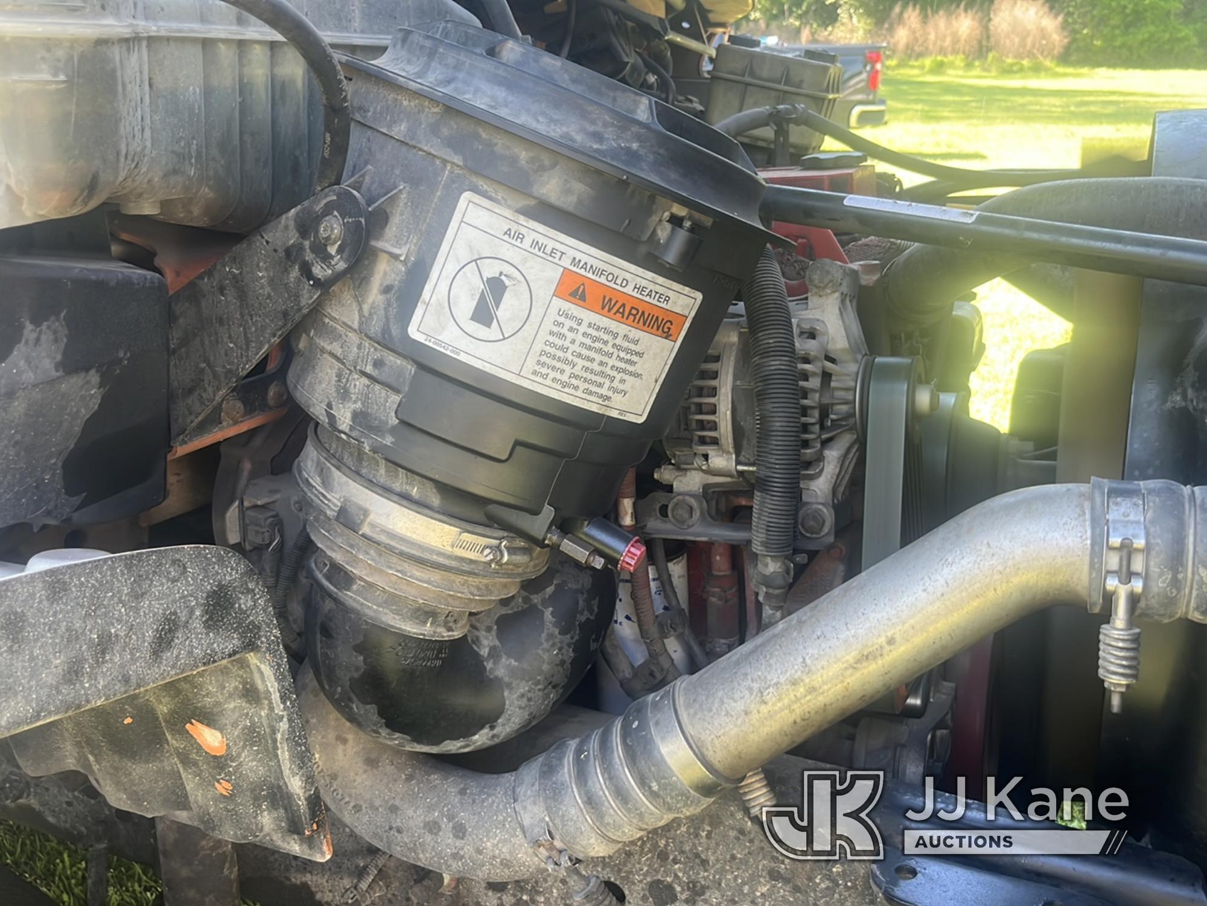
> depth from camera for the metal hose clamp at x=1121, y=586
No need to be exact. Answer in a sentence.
The estimated depth of the metal hose clamp at x=1121, y=586 from the camera is 1095 mm.
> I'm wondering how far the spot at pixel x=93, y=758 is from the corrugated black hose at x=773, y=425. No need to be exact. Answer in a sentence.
Taking depth into account, the corrugated black hose at x=773, y=425 and the spot at pixel x=93, y=758 are 573 mm apart.
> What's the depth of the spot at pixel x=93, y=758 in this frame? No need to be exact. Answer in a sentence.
The spot at pixel x=93, y=758 appears at a camera distance of 1265 mm.
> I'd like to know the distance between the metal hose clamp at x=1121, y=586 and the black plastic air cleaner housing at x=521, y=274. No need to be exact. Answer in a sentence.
The distance separating the metal hose clamp at x=1121, y=586 and the black plastic air cleaner housing at x=521, y=274 is roughly 440 mm.
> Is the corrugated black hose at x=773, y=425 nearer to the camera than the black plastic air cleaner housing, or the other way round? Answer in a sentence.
Checking the black plastic air cleaner housing against the corrugated black hose at x=773, y=425, the one with less depth is the black plastic air cleaner housing.
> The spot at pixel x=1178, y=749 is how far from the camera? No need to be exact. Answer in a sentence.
The depth of the spot at pixel x=1178, y=749 is 1300 mm.
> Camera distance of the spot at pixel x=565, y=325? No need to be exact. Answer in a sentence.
The depth of the spot at pixel x=565, y=325 is 1146 mm.
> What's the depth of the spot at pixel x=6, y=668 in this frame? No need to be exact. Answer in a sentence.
Seen from the camera, the spot at pixel x=6, y=668 lies at a depth of 1029 mm.
